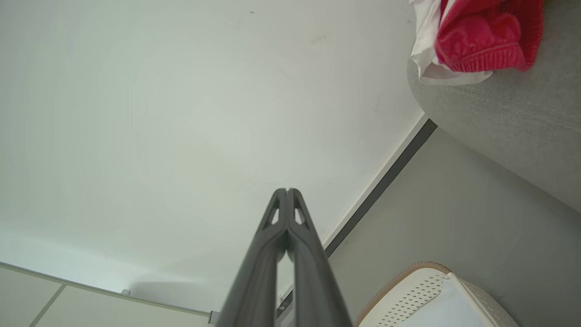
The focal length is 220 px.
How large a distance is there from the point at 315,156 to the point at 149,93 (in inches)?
19.08

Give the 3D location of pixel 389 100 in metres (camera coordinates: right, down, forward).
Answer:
(0.280, -0.223, 0.609)

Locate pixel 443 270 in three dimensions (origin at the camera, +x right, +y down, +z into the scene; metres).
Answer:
(0.256, 0.150, 0.356)

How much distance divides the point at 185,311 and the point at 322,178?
2.454 feet

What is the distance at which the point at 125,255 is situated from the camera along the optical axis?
880 mm

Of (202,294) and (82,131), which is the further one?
(202,294)

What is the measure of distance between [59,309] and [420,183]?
48.08 inches

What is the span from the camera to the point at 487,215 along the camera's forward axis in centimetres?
45.9

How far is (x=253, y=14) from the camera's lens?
0.490m

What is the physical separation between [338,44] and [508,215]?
0.524 metres

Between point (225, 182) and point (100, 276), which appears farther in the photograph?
point (100, 276)

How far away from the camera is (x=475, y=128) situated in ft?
0.835

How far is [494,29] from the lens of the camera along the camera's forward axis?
142 millimetres

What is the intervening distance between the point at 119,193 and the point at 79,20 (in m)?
0.493

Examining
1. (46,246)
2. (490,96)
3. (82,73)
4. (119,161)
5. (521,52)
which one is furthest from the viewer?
(46,246)

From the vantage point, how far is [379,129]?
2.144 feet

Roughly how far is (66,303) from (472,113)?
1171 mm

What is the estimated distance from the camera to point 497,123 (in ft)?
0.699

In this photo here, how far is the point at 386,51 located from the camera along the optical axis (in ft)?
1.778

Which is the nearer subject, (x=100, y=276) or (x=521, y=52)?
(x=521, y=52)

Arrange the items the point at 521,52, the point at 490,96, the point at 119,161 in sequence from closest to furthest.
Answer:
1. the point at 521,52
2. the point at 490,96
3. the point at 119,161

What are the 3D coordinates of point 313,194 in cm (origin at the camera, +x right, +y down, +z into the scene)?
(8.4, 4.8, 76.7)

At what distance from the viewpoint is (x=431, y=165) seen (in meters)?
0.631
